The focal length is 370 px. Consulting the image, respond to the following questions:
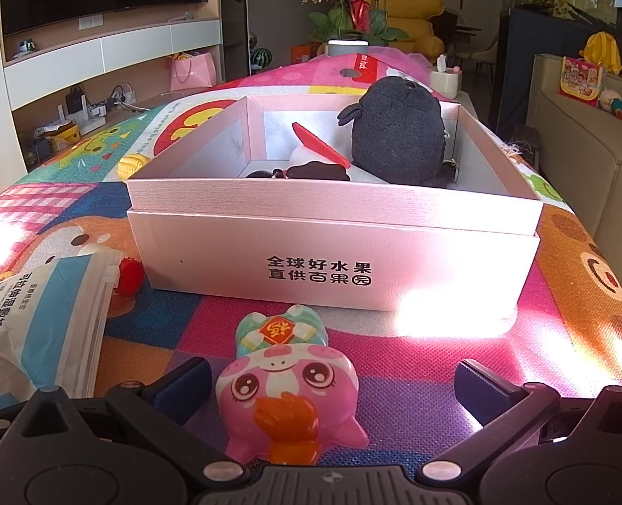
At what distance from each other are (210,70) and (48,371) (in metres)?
2.646

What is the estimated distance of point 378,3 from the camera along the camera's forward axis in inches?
46.54

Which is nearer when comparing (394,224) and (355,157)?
(394,224)

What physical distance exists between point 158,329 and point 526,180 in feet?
0.644

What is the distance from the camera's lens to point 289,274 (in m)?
0.176

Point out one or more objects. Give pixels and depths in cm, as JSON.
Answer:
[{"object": "glossy pink pig toy", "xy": [287, 401], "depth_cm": 10.4}, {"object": "pink cardboard box", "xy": [327, 257], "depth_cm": 16.6}]

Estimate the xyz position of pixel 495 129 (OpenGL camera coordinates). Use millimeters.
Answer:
(1189, 823, -2114)

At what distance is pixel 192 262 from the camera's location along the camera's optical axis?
183 millimetres

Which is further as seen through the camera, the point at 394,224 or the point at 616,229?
the point at 616,229

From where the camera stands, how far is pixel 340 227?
0.157 m

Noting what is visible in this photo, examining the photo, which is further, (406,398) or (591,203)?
(591,203)

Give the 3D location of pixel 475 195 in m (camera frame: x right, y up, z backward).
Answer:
(0.067, 0.024, -0.140)

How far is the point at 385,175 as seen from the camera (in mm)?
262

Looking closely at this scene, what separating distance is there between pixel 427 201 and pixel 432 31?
255.5cm

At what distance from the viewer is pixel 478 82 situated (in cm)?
344.7

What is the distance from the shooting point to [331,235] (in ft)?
0.523

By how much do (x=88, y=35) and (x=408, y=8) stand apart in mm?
1972

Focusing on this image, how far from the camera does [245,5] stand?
251.0 cm
